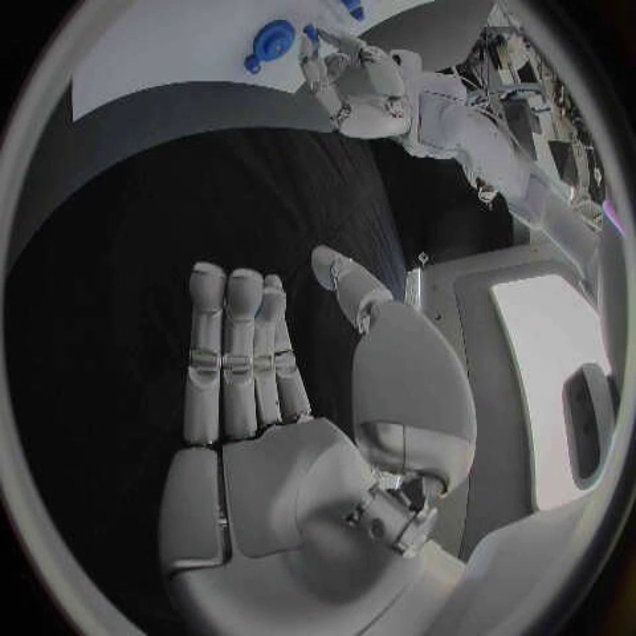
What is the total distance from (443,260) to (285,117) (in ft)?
10.918

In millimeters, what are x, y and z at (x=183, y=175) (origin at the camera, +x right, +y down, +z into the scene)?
(-217, -190, 215)

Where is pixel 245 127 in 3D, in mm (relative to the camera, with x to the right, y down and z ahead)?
(-155, -349, 305)

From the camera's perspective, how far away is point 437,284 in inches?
98.76

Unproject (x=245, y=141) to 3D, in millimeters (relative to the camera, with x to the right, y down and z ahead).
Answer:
(-153, -320, 313)

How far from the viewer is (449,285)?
231.5 centimetres

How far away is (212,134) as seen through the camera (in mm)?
246

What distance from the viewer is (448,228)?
223.3cm

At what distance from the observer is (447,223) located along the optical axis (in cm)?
220.1

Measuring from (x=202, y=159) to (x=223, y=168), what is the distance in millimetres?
48

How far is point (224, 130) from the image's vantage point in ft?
0.867

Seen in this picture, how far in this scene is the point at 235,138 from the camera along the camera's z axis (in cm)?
28.9

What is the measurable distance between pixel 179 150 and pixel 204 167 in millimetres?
55

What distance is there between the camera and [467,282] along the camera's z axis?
2090 mm

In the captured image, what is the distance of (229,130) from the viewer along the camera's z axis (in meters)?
0.275
